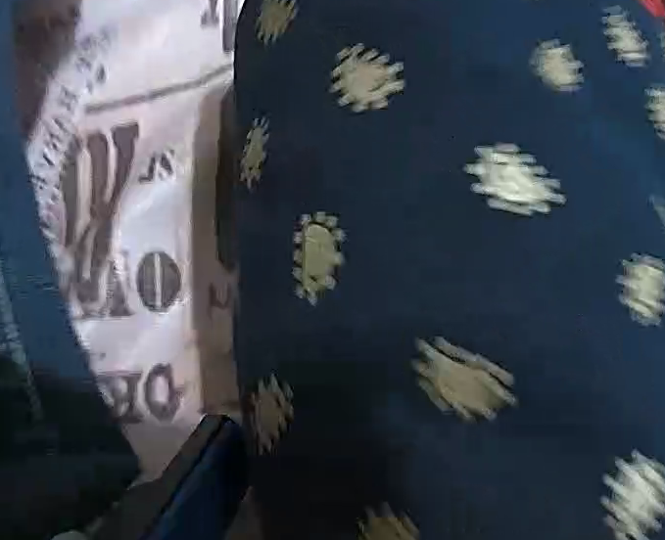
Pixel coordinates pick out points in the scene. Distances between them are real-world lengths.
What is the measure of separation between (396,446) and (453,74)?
54 millimetres

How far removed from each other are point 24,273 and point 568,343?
102mm

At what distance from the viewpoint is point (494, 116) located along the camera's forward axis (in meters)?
0.083

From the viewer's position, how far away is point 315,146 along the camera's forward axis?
9.5cm

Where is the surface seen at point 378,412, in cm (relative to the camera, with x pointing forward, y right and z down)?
(7.8, 0.6, 1.9)

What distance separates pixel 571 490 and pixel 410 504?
0.068 feet

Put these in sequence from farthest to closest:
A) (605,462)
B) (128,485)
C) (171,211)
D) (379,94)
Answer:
(171,211), (128,485), (379,94), (605,462)

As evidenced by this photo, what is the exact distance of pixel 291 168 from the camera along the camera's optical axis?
98 millimetres

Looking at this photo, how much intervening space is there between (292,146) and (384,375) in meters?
0.042

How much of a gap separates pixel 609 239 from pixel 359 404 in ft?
0.137

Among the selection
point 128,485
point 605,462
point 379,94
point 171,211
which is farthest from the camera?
point 171,211

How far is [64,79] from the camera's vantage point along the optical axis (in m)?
0.171

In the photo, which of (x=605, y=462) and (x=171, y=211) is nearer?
(x=605, y=462)

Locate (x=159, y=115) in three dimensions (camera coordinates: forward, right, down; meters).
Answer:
(0.164, -0.051, -0.043)

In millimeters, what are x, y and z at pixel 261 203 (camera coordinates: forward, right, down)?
(103, -12, -11)

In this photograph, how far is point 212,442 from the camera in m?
0.105

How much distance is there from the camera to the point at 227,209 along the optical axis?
158 mm

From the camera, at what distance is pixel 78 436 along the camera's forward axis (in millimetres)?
117

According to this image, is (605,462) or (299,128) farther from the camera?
(299,128)

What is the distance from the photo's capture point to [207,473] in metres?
0.099

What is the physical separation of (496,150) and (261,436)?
58 mm

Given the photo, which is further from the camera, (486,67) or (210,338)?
(210,338)

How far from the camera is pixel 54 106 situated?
0.167 metres
